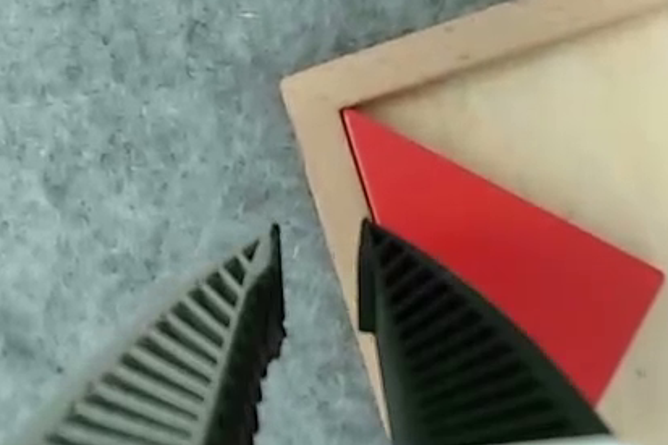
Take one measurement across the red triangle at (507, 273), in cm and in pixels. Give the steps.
Actual size ≈ 5.5 cm
Edge pixels: (369, 200), (630, 339)
Apparent size = sqrt((630 - 369)^2 + (339 - 200)^2) = 296 px
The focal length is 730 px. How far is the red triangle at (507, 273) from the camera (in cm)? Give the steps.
Depth = focal length * actual size / apparent size = 730 * 5.5 / 296 = 13.6 cm
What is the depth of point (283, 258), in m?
0.16
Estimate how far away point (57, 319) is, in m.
0.16
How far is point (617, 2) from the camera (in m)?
0.14
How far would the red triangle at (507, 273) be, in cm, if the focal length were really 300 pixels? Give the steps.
Depth = focal length * actual size / apparent size = 300 * 5.5 / 296 = 5.6 cm
